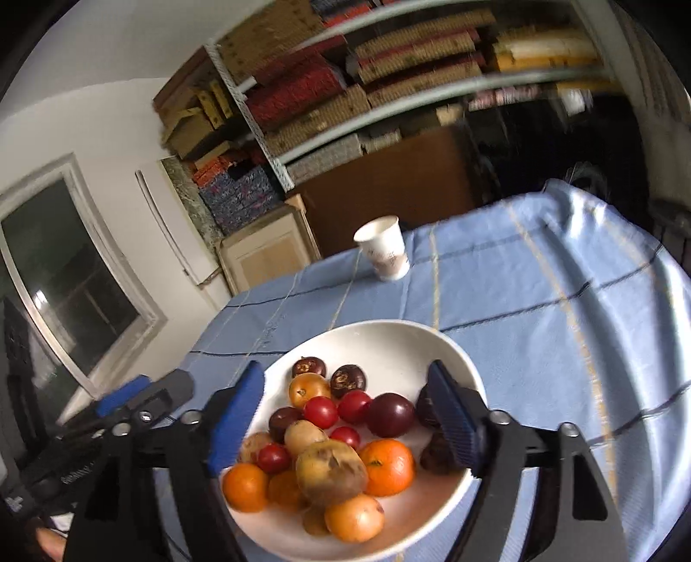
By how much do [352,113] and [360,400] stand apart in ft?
3.865

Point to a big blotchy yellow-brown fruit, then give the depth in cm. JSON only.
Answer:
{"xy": [330, 470], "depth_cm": 13.0}

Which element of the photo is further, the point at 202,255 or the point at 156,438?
the point at 202,255

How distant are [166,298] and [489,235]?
1.495m

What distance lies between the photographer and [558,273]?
0.256 m

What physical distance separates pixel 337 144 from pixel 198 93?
3.142ft

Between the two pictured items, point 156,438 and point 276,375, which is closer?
point 156,438

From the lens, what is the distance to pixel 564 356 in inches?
7.07

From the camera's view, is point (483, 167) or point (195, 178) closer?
point (483, 167)

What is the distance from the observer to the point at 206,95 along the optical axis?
1071 mm

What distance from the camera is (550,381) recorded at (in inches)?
6.77

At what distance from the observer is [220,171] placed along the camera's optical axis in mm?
1371

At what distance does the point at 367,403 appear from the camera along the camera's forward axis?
0.716ft

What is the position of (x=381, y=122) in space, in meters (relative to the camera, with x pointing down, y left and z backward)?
(-0.824, -0.161, -1.076)

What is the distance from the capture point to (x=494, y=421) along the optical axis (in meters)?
0.069

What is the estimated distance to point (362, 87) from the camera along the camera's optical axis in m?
0.932

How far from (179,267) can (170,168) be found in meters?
0.653

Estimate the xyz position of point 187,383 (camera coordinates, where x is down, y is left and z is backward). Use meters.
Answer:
(0.049, 0.087, -0.121)
